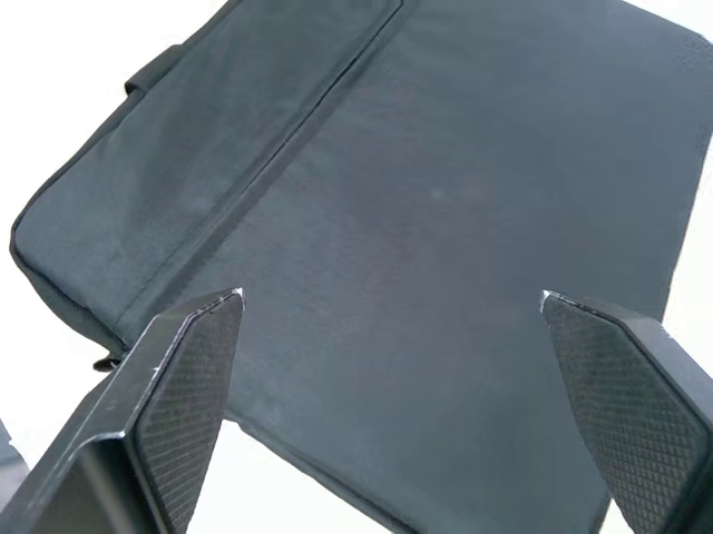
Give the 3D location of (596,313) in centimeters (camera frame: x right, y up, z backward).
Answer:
(4.7, -0.9, -8.4)

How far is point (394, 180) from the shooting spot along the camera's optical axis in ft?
0.781

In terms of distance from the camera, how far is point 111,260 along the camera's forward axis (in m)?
0.204

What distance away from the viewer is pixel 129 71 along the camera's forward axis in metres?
0.271

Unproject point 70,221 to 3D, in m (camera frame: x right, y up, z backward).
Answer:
(-0.140, 0.021, -0.211)

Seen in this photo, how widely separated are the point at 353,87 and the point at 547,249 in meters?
0.153

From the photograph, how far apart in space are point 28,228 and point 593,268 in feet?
0.915

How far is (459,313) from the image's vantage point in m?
0.204

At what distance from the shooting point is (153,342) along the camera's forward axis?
0.071 m

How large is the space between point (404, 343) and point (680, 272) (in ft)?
0.510

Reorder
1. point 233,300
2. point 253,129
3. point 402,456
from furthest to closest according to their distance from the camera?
point 253,129
point 402,456
point 233,300

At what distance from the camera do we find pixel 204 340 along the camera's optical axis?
0.260 feet

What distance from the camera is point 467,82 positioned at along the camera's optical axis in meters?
0.282

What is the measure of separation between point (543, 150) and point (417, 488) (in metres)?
0.197

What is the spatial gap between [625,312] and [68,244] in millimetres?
226

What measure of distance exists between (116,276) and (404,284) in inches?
5.29

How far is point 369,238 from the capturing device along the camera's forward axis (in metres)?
0.220

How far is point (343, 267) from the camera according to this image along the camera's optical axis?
21.1cm

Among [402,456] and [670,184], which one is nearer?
[402,456]

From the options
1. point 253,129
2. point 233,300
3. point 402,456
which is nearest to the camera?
point 233,300

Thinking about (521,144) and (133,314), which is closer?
(133,314)

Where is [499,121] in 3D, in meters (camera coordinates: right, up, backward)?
(0.088, 0.087, -0.265)
